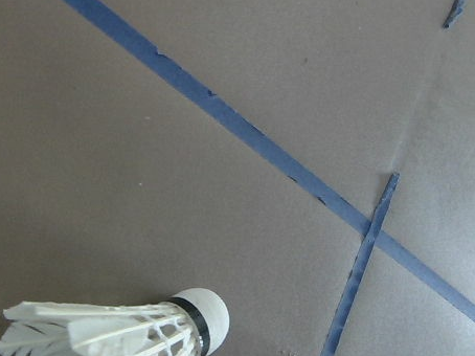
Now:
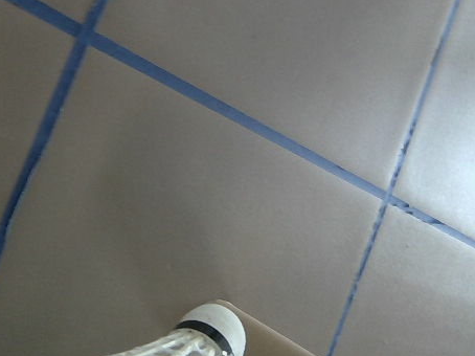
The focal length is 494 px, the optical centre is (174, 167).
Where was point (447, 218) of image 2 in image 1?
out of view
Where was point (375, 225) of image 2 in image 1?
out of view
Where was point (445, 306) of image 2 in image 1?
out of view
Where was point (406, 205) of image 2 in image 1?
out of view
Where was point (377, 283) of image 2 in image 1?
out of view
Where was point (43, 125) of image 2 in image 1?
[323, 335]
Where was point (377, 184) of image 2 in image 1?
out of view
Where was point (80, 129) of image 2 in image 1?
[353, 339]
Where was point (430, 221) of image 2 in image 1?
out of view
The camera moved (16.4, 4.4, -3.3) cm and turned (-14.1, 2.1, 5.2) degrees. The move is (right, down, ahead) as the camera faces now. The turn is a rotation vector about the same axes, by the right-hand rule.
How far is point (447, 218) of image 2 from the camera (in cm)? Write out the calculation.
In image 1: out of view, so can't triangulate
Depth by eye: about 64.1 cm
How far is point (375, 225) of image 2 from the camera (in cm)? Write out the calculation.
In image 1: out of view, so can't triangulate
Depth by eye: about 55.5 cm
